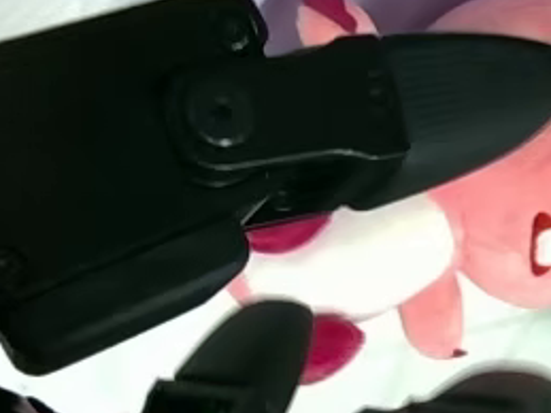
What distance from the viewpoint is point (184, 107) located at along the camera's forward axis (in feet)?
0.282

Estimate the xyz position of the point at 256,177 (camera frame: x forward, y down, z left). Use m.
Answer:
(0.091, -0.003, 0.002)

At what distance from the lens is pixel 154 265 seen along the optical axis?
8.5cm

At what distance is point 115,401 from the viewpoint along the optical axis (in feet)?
1.473

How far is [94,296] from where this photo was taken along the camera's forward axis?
0.268ft

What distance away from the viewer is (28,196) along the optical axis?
80mm

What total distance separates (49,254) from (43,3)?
209 mm

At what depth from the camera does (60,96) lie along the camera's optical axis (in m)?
0.083

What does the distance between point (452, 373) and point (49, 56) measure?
50.9 cm

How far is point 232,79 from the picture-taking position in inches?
3.48

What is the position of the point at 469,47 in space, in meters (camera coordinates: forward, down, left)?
(0.104, -0.020, -0.024)

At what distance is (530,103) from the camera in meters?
0.110

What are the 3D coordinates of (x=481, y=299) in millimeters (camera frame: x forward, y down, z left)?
(492, 55, -123)

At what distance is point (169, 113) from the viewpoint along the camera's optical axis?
8.6 cm
